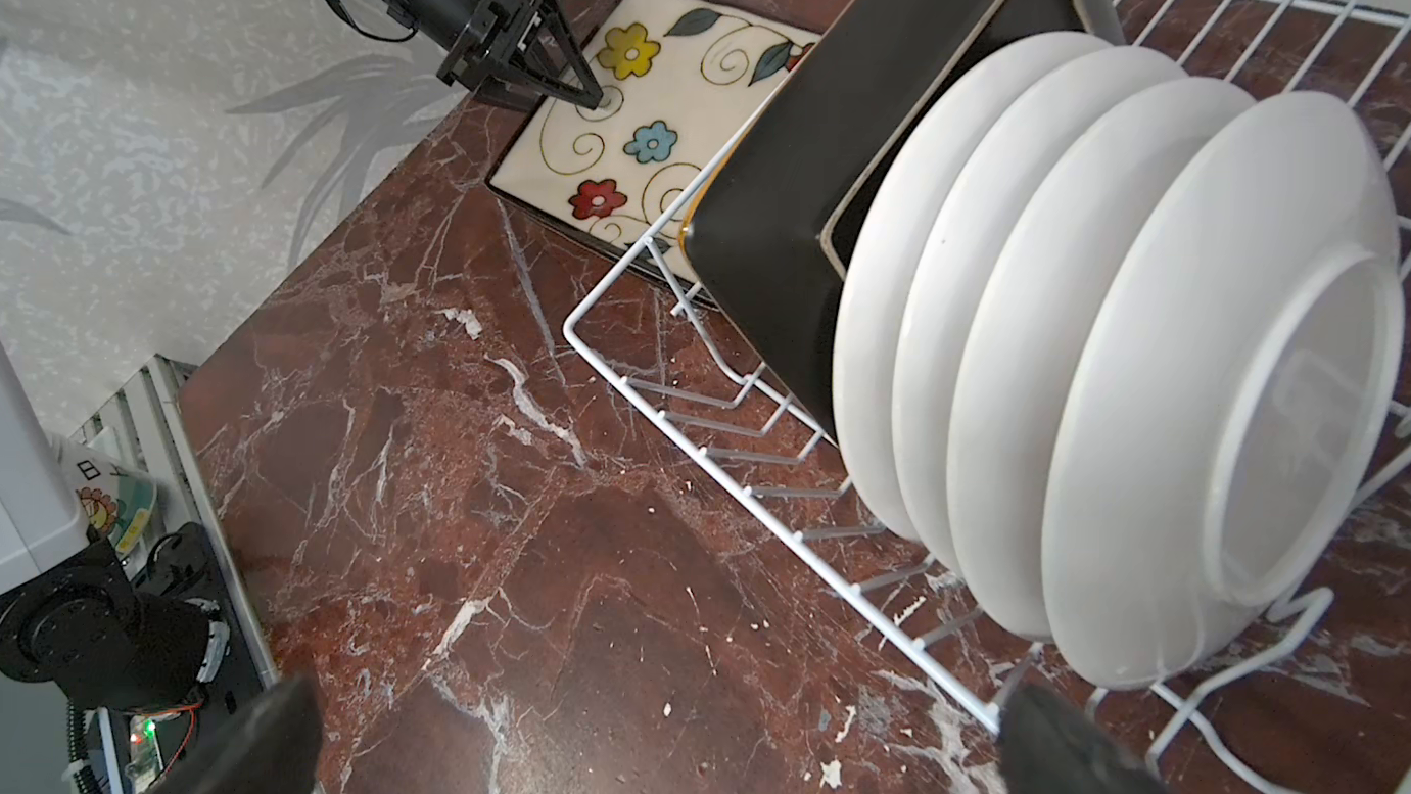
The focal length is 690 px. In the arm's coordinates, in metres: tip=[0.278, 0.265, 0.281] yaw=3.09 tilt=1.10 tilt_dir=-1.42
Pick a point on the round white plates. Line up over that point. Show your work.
Round white plates: pixel (1127, 358)
Where the gripper would land: (873, 779)
Offset right in the image ≈ 0.102 m
Offset up in the image ≈ 0.083 m
Image right, in the arm's axes = (cos(yaw), sin(yaw)) = (cos(3.09), sin(3.09)) = (-0.999, 0.052)
Image up, in the arm's axes = (-sin(yaw), cos(yaw)) = (-0.052, -0.999)
Move = offset right × image right + offset up × image up = 0.102 × (-0.999, 0.052) + 0.083 × (-0.052, -0.999) = (-0.106, -0.078) m
New position = tip + move = (0.278, 0.265) + (-0.106, -0.078) = (0.172, 0.187) m
Length of the move = √((-0.106)² + (-0.078)²) = 0.132 m
Lined up to begin with (within 0.02 m)? 0.132 ≥ 0.02, so no
